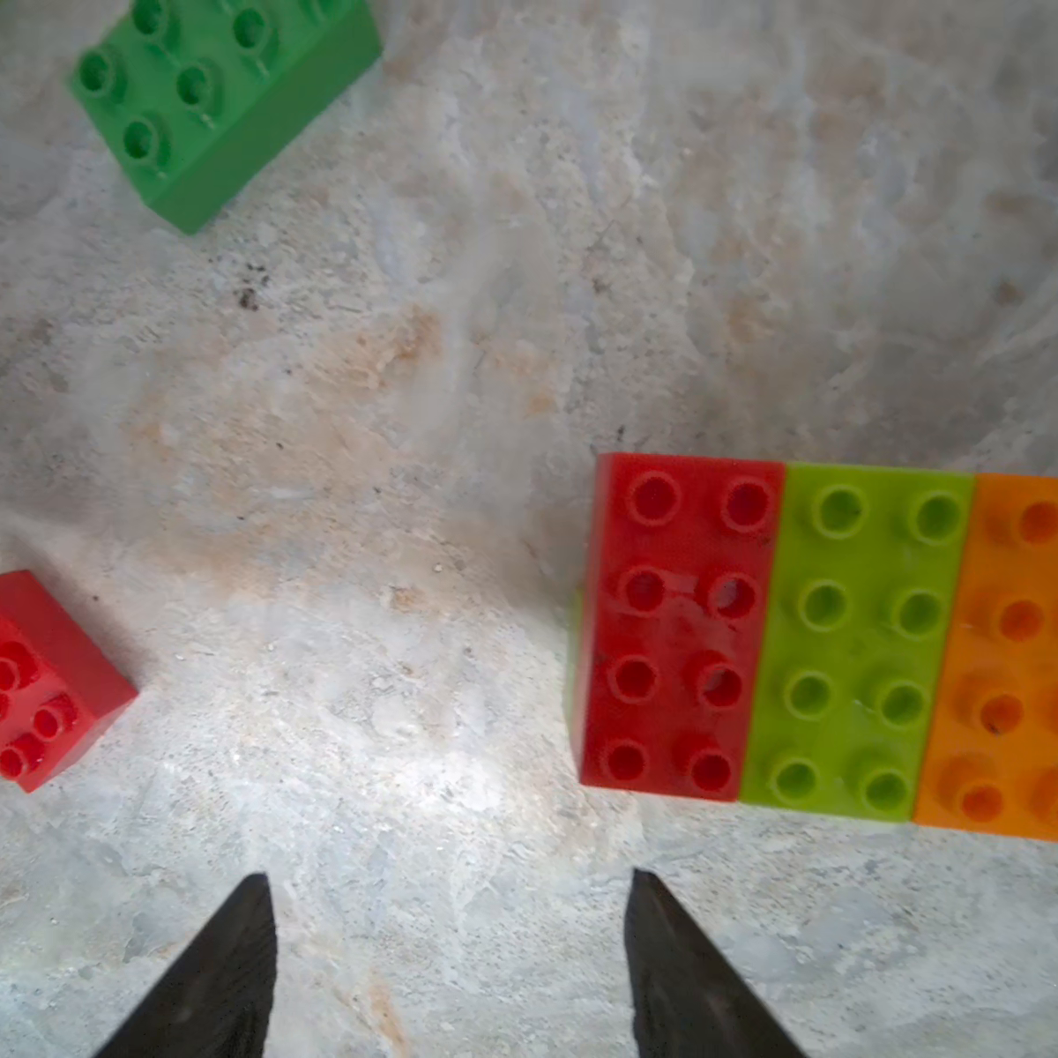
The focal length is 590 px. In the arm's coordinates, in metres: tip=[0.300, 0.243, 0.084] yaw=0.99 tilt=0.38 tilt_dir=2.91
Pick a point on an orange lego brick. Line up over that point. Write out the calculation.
Orange lego brick: at (1052, 629)
Spot straight below the gripper: (481, 723)
Error right in the picture ≈ 0.104 m
Error up in the picture ≈ 0.038 m
Picture right, in the arm's axes = (cos(yaw), sin(yaw)) = (cos(0.99), sin(0.99)) = (0.549, 0.836)
Picture up, in the arm's axes = (-sin(yaw), cos(yaw)) = (-0.836, 0.549)
Move = error right × picture right + error up × picture up = 0.104 × (0.549, 0.836) + 0.038 × (-0.836, 0.549) = (0.025, 0.108) m
Goal = tip + move = (0.300, 0.243) + (0.025, 0.108) = (0.325, 0.351) m
Length of the move = √(0.025² + 0.108²) = 0.111 m
Lined up already (within 0.02 m)? 0.111 ≥ 0.02, so no
